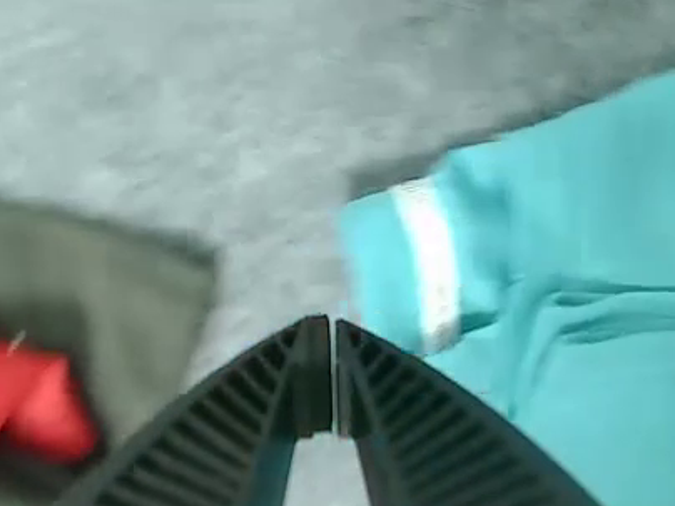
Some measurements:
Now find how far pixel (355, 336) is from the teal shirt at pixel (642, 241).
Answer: 14.3 centimeters
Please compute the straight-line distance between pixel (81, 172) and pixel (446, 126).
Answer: 12.1 centimeters
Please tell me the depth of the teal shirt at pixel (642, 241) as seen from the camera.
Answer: 23.6 centimeters
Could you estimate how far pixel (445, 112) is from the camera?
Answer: 23.6 centimeters
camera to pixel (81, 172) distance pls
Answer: 25.3 centimeters
